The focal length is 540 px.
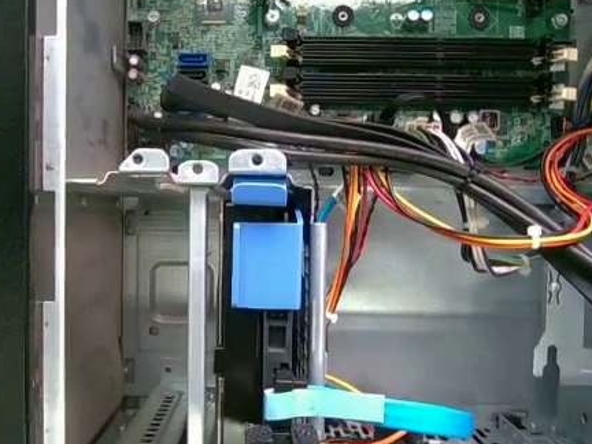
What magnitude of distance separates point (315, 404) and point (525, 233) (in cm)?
13.1

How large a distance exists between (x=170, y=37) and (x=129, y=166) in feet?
0.536

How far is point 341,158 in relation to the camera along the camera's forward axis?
0.782 feet

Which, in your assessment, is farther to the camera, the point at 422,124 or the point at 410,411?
the point at 422,124

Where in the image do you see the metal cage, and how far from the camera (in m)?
[159, 177], 0.175 m

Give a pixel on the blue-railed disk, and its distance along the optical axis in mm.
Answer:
(265, 259), 163 mm

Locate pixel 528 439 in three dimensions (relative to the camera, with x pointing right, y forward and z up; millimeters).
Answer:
(119, 285, -111)

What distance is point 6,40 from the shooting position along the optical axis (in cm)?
14.2

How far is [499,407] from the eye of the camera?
0.328 metres

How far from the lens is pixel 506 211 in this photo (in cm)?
24.1

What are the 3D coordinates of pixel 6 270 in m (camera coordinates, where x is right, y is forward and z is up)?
(-0.080, 0.143, -0.013)

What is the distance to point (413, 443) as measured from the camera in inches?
6.98

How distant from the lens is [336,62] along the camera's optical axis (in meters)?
0.296

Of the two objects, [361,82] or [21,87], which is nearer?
[21,87]

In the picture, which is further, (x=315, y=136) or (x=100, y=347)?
(x=100, y=347)

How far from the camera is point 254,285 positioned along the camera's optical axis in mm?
163

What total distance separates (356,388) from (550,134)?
180 mm

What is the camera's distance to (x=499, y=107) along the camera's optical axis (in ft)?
1.012

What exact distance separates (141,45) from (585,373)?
0.922ft
